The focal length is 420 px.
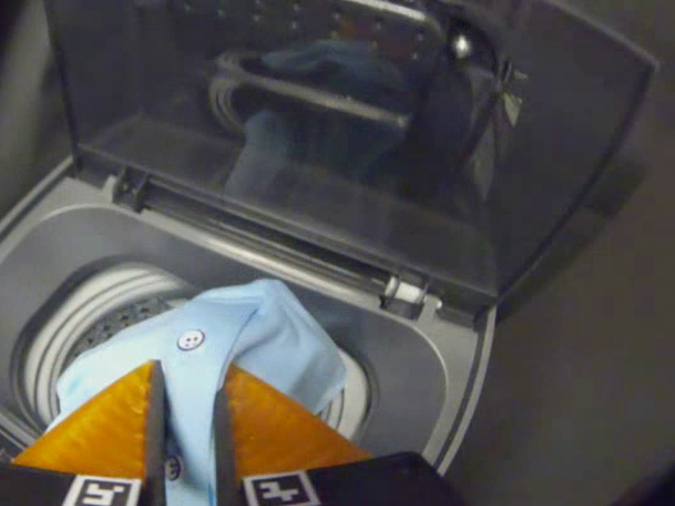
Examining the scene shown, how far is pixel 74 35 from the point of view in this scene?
0.600 ft

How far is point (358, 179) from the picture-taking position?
24.2 cm

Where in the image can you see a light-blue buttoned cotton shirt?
(248,337)

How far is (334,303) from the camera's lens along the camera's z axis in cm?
26.5

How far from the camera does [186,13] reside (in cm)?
16.1

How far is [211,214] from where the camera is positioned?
0.274m

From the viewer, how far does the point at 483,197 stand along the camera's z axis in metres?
0.229

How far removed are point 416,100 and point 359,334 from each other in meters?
0.172

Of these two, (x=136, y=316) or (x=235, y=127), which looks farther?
(x=136, y=316)

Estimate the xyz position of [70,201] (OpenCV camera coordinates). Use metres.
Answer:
(-0.183, -0.039, 0.246)

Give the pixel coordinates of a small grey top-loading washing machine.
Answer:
(453, 389)

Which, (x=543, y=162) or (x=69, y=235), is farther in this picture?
(x=69, y=235)

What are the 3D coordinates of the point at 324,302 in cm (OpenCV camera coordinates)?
(-0.7, 3.6, 26.7)

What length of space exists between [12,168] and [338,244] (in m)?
0.326

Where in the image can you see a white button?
(191, 340)

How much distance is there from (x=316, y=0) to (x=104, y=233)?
0.236 m

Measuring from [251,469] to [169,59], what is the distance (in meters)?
0.219

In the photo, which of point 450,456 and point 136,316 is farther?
point 136,316

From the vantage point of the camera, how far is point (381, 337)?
0.272 metres

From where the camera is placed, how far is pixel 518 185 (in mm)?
217
